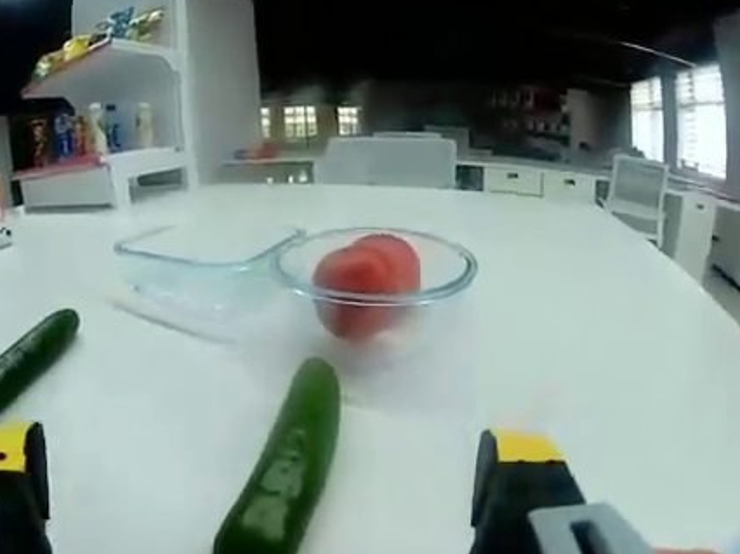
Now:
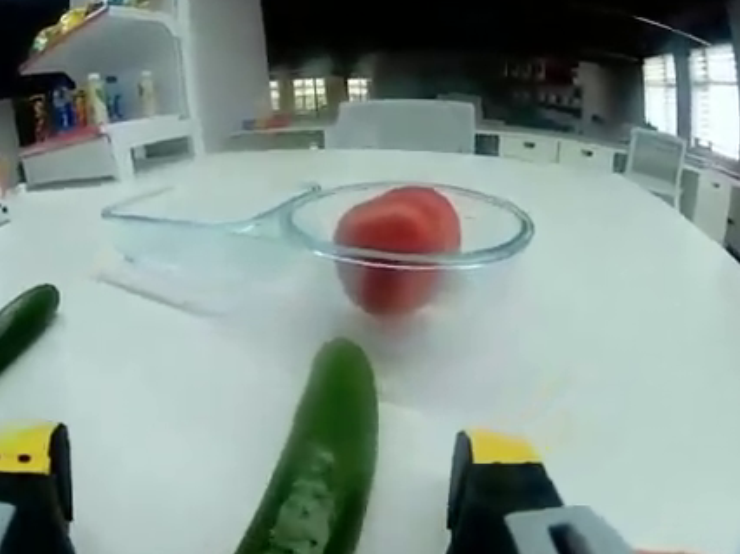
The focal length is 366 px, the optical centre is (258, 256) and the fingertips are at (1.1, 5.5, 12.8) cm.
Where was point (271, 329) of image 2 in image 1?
[261, 351]
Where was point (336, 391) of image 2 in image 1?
[309, 399]
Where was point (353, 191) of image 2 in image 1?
[333, 237]
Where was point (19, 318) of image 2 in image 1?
[46, 337]
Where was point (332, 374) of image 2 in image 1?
[307, 383]
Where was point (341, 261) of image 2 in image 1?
[316, 298]
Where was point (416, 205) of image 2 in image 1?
[381, 253]
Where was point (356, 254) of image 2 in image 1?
[329, 294]
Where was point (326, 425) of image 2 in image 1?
[301, 419]
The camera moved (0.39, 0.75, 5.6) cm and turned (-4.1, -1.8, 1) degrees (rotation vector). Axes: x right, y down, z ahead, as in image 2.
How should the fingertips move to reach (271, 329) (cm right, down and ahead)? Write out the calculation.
In image 1: (261, 351)
Lens distortion: small
Corrected for the turn = (261, 351) rotated by (4.1, 1.8, -1) degrees = (274, 323)
Shift in y = 323 − 329 = -6 px, too small to triangulate
Depth ≈ 23.0 cm
Right of the camera = (x − centre x) × depth / focal length = (271 − 258) × 23.0 / 366 = 0.8 cm
Down from the camera = (y − centre y) × depth / focal length = (329 − 256) × 23.0 / 366 = 4.6 cm
From the fingertips = (right, down, depth) − fingertips = (0.8, 4.6, 23.0) − (1.1, 5.5, 12.8) = (-0.3, -0.9, 10.2) cm
If I closed now, would that point be between the fingertips? no
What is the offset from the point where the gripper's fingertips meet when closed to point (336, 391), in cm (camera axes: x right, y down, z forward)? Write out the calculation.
In image 1: (309, 399)
Lens distortion: too large to triangulate
Depth ≈ 13.4 cm
Right of the camera ≈ 3.0 cm
Down from the camera ≈ 5.3 cm
From the fingertips = (right, down, depth) − fingertips = (3.0, 5.3, 13.4) − (1.1, 5.5, 12.8) = (1.9, -0.2, 0.6) cm
If I closed now, would that point be between the fingertips? maybe
